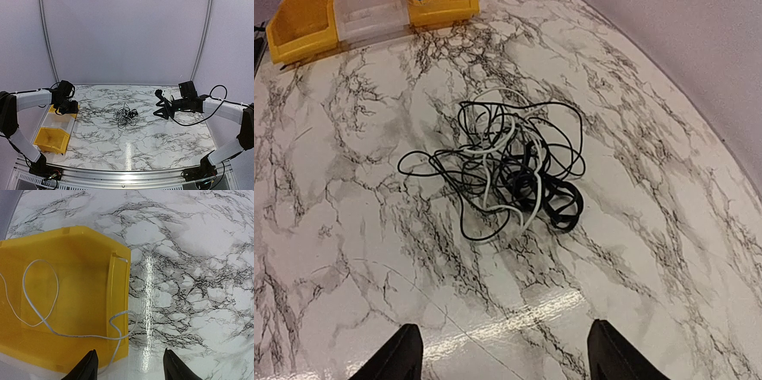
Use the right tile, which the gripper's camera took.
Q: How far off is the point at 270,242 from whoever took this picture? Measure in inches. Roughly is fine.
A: ~9 in
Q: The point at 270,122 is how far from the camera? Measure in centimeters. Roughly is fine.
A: ~32 cm
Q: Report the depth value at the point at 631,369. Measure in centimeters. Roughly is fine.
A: ~6 cm
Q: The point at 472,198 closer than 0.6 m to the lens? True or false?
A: true
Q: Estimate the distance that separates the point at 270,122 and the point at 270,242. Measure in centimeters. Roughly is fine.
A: ~19 cm
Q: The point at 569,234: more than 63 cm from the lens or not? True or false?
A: false
